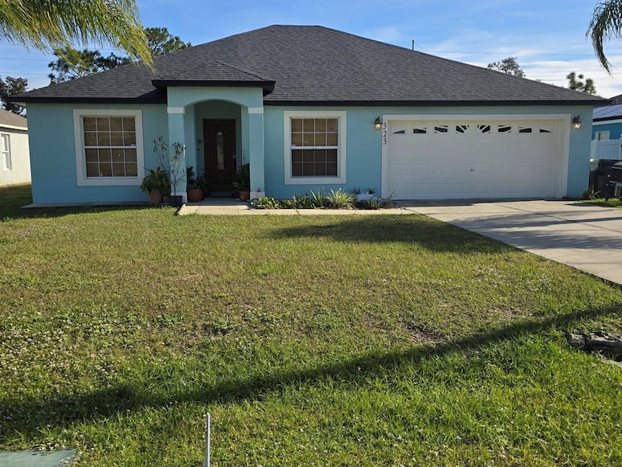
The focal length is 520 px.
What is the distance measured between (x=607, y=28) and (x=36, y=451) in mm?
13672

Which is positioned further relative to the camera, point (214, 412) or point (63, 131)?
point (63, 131)

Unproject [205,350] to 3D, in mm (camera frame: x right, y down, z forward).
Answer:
(-861, 955, 4223)

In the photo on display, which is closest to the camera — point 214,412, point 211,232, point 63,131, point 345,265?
point 214,412

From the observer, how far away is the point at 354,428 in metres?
3.17

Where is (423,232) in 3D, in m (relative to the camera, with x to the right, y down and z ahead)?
(1.97, -0.02, 9.16)

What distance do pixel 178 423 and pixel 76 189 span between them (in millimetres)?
12319

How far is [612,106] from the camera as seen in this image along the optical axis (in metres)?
25.8

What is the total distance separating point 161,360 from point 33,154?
1178 cm

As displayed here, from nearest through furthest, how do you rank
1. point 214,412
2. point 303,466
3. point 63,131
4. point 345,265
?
1. point 303,466
2. point 214,412
3. point 345,265
4. point 63,131

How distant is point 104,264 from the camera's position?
22.2 feet

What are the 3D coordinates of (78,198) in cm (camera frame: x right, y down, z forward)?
(-634, -94, 1402)

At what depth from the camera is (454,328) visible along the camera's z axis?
4614 millimetres

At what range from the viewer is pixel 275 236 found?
8.74m

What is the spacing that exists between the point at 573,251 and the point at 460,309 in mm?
3500

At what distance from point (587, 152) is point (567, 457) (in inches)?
567

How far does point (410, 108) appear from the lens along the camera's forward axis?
1450 centimetres

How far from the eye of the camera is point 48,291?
562 centimetres

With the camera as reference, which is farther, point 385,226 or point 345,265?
point 385,226

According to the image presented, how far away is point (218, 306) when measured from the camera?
514 centimetres

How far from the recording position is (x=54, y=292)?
5.57 metres

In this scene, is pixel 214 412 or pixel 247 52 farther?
pixel 247 52

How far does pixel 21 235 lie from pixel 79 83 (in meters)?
6.58
